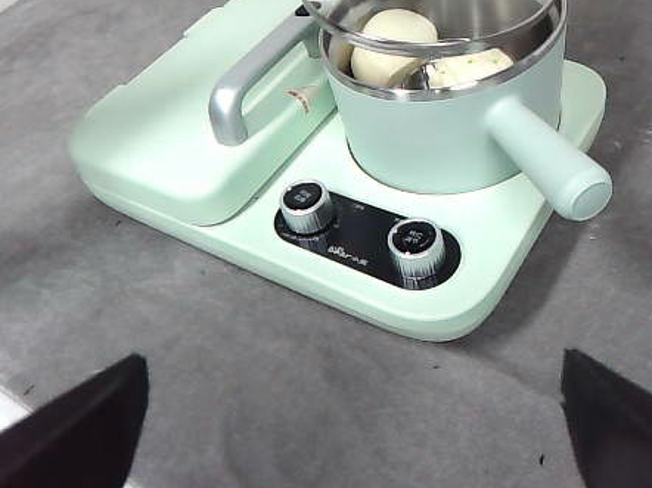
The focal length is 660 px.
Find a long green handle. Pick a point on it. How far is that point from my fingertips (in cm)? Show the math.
Where the fingertips would meet: pixel (359, 374), depth: about 12.3 cm
Long green handle: pixel (564, 173), depth: about 35.0 cm
Forward = object depth - fingertip depth = 35.0 - 12.3 = 22.7 cm
Right of the fingertips: about 10.9 cm
Down from the fingertips: about -5.1 cm
Total distance = sqrt(forward^2 + right^2 + down^2) = sqrt(22.7^2 + 10.9^2 + (-5.1)^2) = 25.7 cm
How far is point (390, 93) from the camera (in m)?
0.39
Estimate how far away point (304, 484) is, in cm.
38.2
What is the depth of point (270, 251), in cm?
43.6
